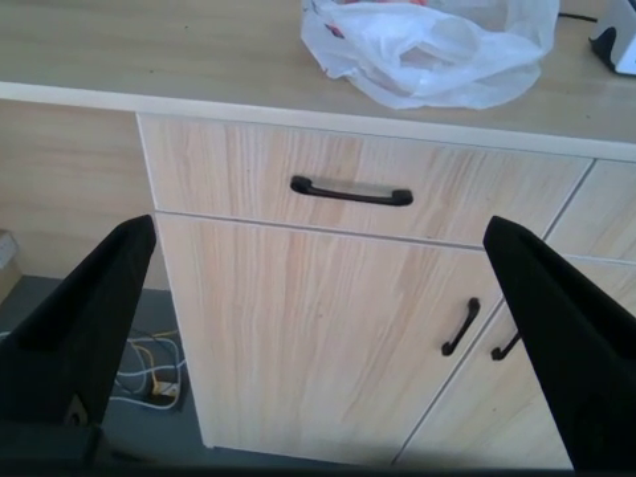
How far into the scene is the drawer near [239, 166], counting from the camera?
44.7 cm.

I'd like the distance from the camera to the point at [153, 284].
132.7 cm.

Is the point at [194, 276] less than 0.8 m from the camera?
Yes.

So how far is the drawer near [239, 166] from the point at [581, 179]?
33.7 cm.

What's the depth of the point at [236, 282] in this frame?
57.6 cm.

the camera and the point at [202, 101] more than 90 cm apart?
No.

